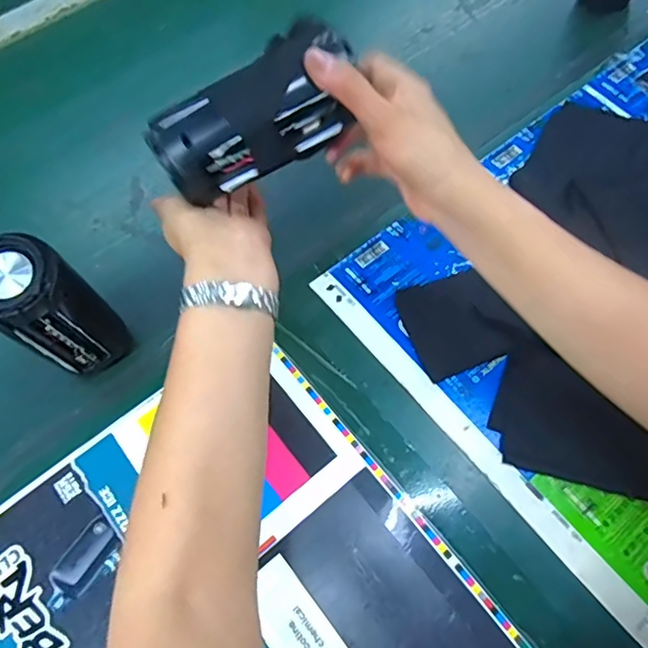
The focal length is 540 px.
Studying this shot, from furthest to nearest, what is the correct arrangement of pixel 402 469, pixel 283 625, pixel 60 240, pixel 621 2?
pixel 621 2, pixel 60 240, pixel 402 469, pixel 283 625

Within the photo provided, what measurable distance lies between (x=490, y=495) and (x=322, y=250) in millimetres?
254

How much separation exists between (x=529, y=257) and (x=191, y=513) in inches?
9.87

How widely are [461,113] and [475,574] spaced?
1.503 ft

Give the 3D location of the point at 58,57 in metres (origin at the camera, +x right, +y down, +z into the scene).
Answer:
(-0.318, -0.319, 0.651)

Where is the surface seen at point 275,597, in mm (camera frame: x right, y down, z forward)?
(-34, 192, 380)

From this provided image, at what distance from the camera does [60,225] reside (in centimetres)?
53.8

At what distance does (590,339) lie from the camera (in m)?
0.343

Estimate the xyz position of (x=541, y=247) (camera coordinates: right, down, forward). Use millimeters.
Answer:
(137, -48, 335)

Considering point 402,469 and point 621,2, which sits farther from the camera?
point 621,2

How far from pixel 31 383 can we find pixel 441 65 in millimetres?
535

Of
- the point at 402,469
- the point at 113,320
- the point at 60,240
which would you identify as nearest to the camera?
the point at 402,469

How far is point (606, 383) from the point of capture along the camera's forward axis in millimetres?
355

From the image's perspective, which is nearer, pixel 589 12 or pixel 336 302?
pixel 336 302

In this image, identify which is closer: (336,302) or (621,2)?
(336,302)

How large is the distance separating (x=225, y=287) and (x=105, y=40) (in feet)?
1.667

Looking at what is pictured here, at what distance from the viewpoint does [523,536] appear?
0.389 metres

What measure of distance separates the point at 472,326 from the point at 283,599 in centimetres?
26.0

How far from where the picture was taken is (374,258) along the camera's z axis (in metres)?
0.495

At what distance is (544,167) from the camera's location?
0.499m

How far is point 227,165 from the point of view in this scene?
0.355 meters

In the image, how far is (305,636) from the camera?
37.0 centimetres

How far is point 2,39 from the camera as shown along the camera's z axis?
646 millimetres
